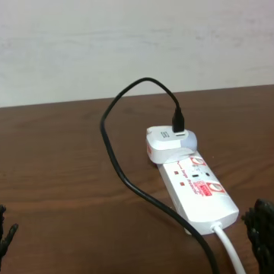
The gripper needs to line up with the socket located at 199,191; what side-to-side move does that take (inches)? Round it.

For the socket located at 199,191: 4 inches to the right.

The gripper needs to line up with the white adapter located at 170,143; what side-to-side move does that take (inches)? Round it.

For the white adapter located at 170,143: 3 inches to the right.

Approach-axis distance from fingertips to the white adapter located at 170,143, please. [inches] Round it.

About 9 inches.

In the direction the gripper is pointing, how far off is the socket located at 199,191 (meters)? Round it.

Looks like 0.17 meters.

